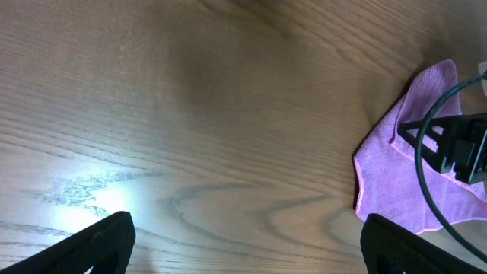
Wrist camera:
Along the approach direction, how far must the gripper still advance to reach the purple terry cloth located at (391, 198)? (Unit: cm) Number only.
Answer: 22.3
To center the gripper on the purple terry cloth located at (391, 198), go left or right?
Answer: right
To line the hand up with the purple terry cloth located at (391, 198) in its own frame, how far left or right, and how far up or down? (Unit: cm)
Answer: right by 22.0; down by 17.4
